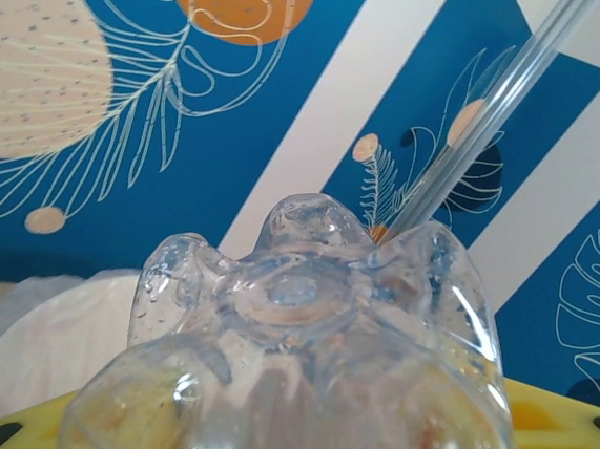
the spot at pixel [317, 94] camera depth: 20.8 inches
depth at the spot at pixel [7, 125]: 14.0 inches
the spot at pixel [530, 129]-the spot at pixel [128, 180] closer to camera: the spot at pixel [128, 180]
depth at the spot at pixel [4, 233]: 16.2 inches
the spot at pixel [150, 218] depth estimate: 19.7 inches
distance from camera to the spot at pixel [209, 113]: 18.1 inches
